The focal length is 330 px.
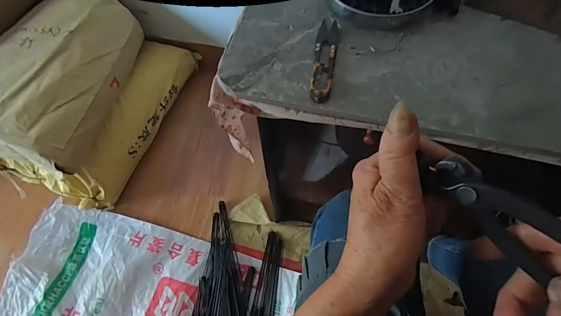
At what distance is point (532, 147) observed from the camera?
32.6 centimetres

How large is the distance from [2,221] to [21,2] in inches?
30.42

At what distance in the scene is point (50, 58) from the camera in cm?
94.6

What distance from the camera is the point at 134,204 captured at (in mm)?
1143

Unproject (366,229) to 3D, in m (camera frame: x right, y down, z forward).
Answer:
(0.056, 0.046, 0.214)

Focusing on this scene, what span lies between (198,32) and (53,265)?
95.0 centimetres

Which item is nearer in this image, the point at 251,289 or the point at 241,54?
the point at 241,54

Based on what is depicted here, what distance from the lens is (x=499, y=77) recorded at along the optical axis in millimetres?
358

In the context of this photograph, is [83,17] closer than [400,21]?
No

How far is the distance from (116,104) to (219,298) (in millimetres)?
702

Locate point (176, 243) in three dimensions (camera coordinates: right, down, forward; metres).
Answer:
(-0.334, 0.275, 1.068)

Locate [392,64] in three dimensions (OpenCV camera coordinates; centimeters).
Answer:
(12.6, -10.5, 37.2)

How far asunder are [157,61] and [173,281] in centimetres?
75.6

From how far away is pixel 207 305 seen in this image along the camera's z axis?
96.4 cm

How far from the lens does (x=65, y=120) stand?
2.951 ft

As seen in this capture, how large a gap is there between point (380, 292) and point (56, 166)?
0.920 m

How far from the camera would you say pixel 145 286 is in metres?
1.016

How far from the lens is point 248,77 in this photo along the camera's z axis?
372mm

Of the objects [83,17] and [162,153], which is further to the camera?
[162,153]

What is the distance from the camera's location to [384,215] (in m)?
0.210

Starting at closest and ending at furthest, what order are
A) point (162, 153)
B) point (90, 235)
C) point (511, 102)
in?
point (511, 102), point (90, 235), point (162, 153)

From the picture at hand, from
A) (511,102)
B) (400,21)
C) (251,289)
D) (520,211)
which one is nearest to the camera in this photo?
(520,211)

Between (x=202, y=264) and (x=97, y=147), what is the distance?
1.583ft
